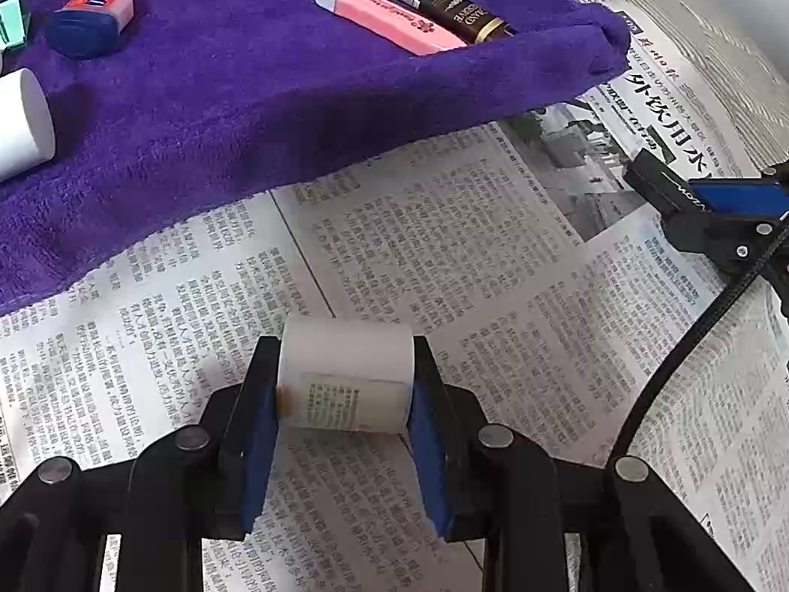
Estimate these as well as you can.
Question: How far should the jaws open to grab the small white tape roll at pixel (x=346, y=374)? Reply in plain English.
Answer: It measures about 3 cm.

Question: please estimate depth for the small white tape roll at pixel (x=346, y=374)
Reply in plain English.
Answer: Looks like 10 cm.

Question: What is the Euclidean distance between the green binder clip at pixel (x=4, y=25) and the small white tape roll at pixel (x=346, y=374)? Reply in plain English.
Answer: Just about 23 cm.

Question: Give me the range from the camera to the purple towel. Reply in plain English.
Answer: About 17 cm.

